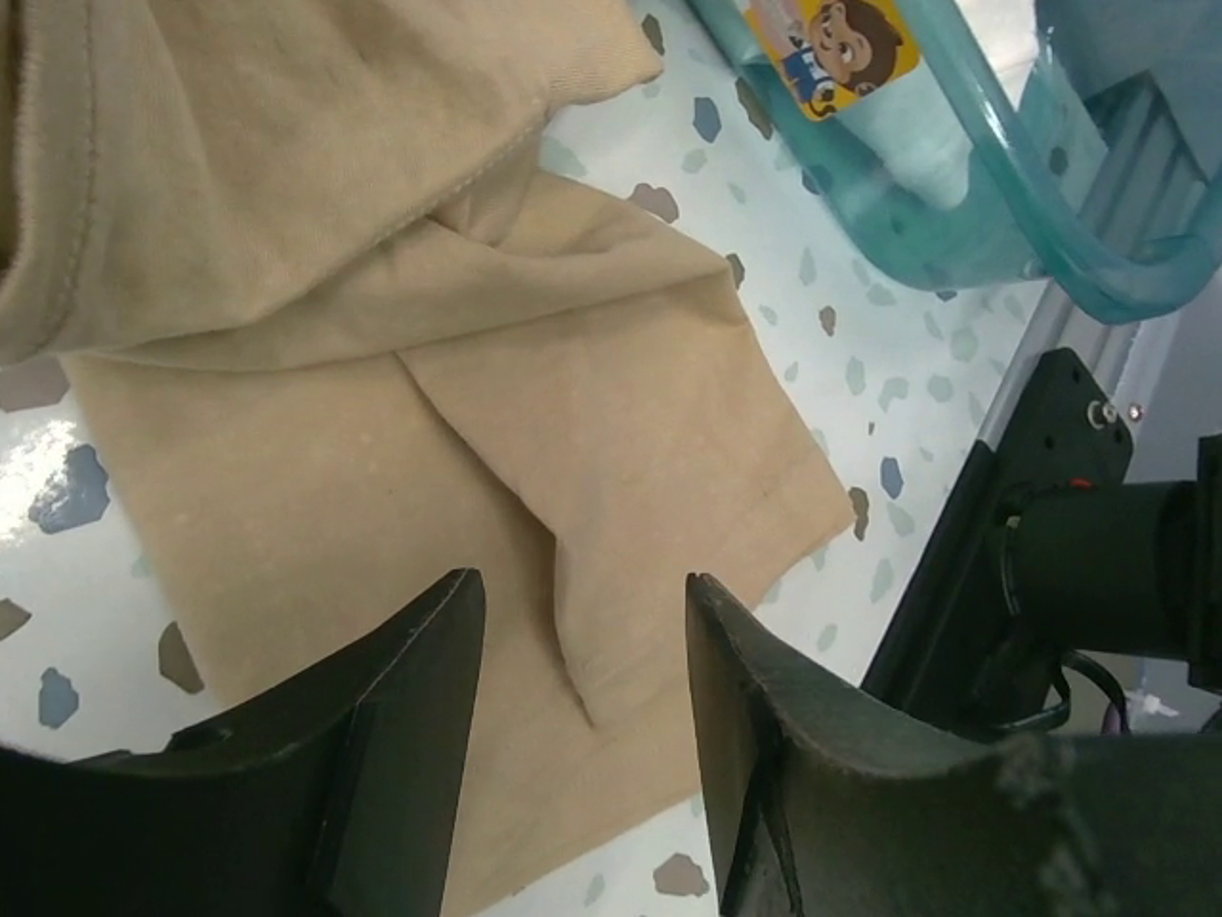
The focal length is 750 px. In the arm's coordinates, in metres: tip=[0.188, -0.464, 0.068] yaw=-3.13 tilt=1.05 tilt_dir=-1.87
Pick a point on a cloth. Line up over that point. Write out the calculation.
Cloth: pixel (379, 358)
Where the gripper would land: (487, 581)
Gap right in the picture ≈ -0.031 m
Gap up in the picture ≈ 0.056 m
Picture right, in the arm's axes = (cos(yaw), sin(yaw)) = (cos(-3.13), sin(-3.13)) = (-1.000, -0.012)
Picture up, in the arm's axes = (-sin(yaw), cos(yaw)) = (0.012, -1.000)
Move = gap right × picture right + gap up × picture up = -0.031 × (-1.000, -0.012) + 0.056 × (0.012, -1.000) = (0.032, -0.056) m
Goal = tip + move = (0.188, -0.464) + (0.032, -0.056) = (0.220, -0.520) m
Distance to move = √(0.032² + (-0.056)²) = 0.064 m
Already lined up (within 0.02 m)? 0.064 ≥ 0.02, so no
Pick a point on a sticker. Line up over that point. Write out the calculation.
Sticker: pixel (833, 48)
Where the gripper would land: (487, 581)
Gap right in the picture ≈ 0.083 m
Gap up in the picture ≈ 0.155 m
Picture right, in the arm's axes = (cos(yaw), sin(yaw)) = (cos(-3.13), sin(-3.13)) = (-1.000, -0.012)
Picture up, in the arm's axes = (-sin(yaw), cos(yaw)) = (0.012, -1.000)
Move = gap right × picture right + gap up × picture up = 0.083 × (-1.000, -0.012) + 0.155 × (0.012, -1.000) = (-0.081, -0.156) m
Goal = tip + move = (0.188, -0.464) + (-0.081, -0.156) = (0.107, -0.620) m
Distance to move = √((-0.081)² + (-0.156)²) = 0.176 m
Already lined up (within 0.02 m)? 0.176 ≥ 0.02, so no
